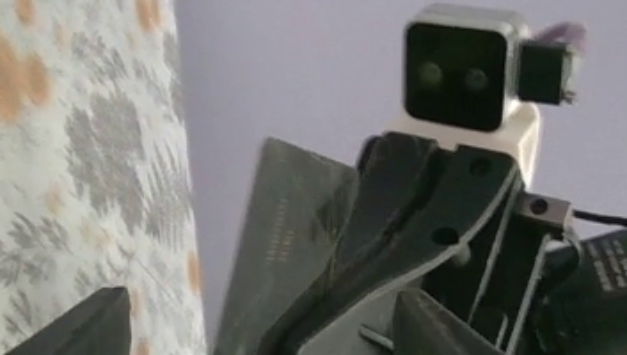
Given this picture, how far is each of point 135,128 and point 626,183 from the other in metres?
0.473

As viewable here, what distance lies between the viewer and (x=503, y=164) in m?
0.262

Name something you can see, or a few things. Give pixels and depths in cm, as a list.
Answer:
- card [272, 291]: 18.0 cm

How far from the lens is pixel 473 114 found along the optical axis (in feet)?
0.969

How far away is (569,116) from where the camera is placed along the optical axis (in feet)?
2.498

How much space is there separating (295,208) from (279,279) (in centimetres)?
1.8

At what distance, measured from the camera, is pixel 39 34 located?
42.3cm

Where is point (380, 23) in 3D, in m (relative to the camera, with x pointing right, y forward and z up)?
(0.066, 0.782, 0.154)

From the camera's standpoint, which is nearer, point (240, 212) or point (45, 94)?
point (45, 94)

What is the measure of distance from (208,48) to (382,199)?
1.857 feet

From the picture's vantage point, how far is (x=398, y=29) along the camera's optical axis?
30.74 inches

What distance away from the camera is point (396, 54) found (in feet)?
2.558

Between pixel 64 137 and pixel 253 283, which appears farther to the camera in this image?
pixel 64 137

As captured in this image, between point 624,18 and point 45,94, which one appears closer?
point 45,94

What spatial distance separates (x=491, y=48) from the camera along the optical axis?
0.926ft

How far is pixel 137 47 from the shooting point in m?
0.611

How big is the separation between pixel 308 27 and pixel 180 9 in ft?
0.434

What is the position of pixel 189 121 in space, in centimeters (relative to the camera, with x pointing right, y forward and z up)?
(-13.0, 79.0, 5.7)
